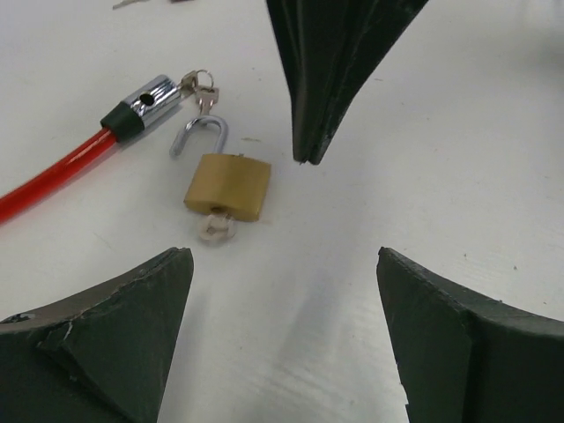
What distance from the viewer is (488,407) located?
70mm

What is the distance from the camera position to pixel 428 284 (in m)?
0.10

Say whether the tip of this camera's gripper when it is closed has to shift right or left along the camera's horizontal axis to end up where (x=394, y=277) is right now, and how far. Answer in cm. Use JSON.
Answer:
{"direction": "right", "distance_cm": 4.1}

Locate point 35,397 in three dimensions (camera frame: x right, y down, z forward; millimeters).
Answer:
(-45, 34, 63)

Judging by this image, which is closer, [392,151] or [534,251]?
[534,251]

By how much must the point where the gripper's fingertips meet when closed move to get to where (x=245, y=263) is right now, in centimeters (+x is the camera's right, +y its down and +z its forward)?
(-2.2, 1.1, 5.7)

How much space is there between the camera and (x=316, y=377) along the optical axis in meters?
0.17

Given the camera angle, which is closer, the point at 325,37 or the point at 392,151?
the point at 325,37

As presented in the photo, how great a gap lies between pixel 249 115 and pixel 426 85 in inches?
6.11

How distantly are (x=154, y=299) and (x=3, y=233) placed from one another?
0.565 ft

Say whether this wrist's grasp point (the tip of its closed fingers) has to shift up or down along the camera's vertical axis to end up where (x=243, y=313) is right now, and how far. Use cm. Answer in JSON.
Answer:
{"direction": "down", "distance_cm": 3.6}

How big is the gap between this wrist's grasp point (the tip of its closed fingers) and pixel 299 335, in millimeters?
59

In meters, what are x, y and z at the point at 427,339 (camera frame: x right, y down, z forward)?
(0.041, 0.035, 0.097)

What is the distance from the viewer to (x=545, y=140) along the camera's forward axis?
0.860 ft

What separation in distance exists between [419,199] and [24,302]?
24.9 cm

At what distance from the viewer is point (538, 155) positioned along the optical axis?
254 millimetres

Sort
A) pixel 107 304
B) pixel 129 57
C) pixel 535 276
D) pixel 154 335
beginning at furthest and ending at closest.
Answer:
pixel 129 57
pixel 535 276
pixel 154 335
pixel 107 304

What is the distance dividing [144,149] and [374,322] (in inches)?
7.78

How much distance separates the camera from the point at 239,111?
0.905 ft

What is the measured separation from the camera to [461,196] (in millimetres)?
233

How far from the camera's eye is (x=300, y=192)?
0.23 meters

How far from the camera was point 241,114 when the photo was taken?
0.28m

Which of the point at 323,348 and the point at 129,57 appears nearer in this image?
the point at 323,348

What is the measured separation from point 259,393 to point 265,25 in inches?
12.87

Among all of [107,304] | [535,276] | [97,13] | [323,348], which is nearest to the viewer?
[107,304]

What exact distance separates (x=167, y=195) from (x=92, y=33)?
22.1cm

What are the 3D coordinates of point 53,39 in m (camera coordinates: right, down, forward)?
(-0.220, -0.169, 0.328)
